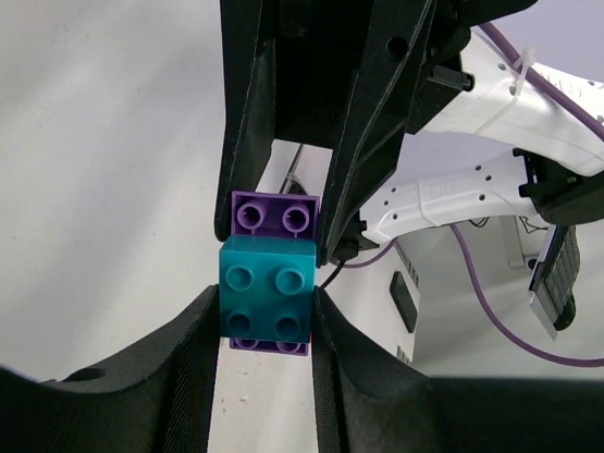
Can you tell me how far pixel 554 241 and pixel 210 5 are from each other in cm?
65.4

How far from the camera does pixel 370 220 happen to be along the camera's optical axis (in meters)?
0.549

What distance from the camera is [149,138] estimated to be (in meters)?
0.471

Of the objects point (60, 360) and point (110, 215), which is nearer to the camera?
point (60, 360)

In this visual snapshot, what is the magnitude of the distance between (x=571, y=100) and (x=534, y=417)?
0.369 metres

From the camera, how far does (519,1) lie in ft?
0.768

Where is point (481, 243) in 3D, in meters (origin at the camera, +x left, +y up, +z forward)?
(-0.459, -0.044, 1.109)

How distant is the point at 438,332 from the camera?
1366 mm

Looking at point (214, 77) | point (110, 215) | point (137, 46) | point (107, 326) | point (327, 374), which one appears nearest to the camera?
point (327, 374)

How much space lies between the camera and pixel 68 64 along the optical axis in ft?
1.317

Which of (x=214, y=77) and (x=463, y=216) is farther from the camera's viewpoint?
(x=214, y=77)

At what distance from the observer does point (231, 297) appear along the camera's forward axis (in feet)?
0.448

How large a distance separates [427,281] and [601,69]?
696mm

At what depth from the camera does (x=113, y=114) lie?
0.435 m

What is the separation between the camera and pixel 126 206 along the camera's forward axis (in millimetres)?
429

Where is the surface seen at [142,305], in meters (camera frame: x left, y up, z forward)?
(0.163, -0.080, 0.423)

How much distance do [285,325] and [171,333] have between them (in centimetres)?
5.0
